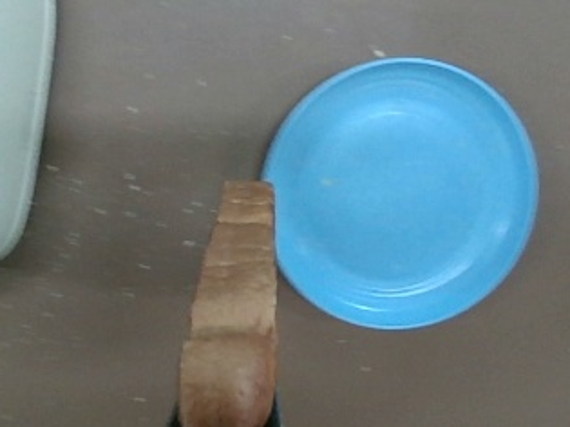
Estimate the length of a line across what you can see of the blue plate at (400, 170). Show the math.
Actual span: about 19.8 cm
Opposite edges: (381, 60), (426, 324)
Span in pixels = sqrt((426 - 381)^2 + (324 - 60)^2) = 268 px
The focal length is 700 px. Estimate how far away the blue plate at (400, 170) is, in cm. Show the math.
Distance = focal length * actual span / span in pixels = 700 * 19.8 / 268 = 51.7 cm
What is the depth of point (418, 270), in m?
0.526
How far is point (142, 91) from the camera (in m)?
0.492
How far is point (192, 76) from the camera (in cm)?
49.4
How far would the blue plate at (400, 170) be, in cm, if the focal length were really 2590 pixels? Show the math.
Distance = focal length * actual span / span in pixels = 2590 * 19.8 / 268 = 191.4 cm
